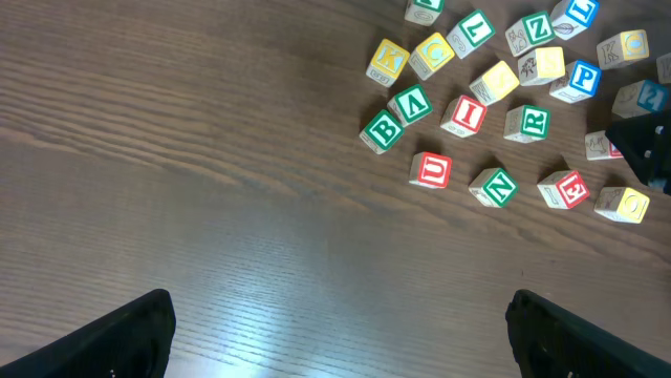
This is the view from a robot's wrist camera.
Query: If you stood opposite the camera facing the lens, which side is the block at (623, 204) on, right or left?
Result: left
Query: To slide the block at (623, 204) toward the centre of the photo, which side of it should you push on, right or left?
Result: right
